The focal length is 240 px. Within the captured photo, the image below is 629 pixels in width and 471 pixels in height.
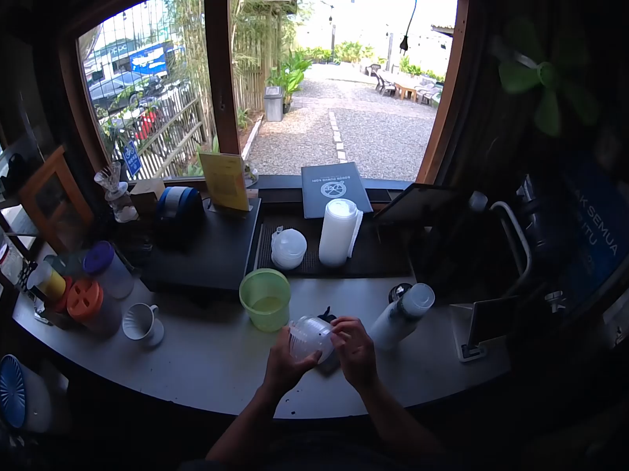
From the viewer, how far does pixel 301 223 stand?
31.53 inches

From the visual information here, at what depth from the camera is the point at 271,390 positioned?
1.176ft

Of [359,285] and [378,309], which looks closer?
[378,309]

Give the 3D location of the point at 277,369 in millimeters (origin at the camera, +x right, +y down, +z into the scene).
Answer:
(-62, 236, 374)

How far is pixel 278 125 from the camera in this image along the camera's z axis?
4.027 meters

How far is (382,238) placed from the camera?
2.794 ft

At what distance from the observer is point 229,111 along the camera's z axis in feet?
2.261

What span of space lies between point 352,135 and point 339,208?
3.768 metres

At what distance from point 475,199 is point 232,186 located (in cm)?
77.7

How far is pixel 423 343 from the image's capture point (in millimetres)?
600

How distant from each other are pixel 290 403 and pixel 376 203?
740 mm

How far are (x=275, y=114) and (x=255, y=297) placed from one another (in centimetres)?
407.6

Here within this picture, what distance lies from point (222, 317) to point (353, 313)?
1.233ft

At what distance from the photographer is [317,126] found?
4.000m

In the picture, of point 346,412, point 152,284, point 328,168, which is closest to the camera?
point 346,412

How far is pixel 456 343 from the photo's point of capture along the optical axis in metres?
0.589

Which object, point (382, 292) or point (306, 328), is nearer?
point (306, 328)

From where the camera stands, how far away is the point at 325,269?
80.4 centimetres

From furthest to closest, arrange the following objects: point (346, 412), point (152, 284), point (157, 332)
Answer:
point (152, 284) → point (157, 332) → point (346, 412)

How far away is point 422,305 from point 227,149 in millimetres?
769

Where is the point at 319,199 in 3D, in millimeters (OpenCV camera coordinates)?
(18, -130, 871)

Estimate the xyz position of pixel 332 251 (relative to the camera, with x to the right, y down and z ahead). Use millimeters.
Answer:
(56, 48, 741)

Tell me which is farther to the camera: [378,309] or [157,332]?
[378,309]
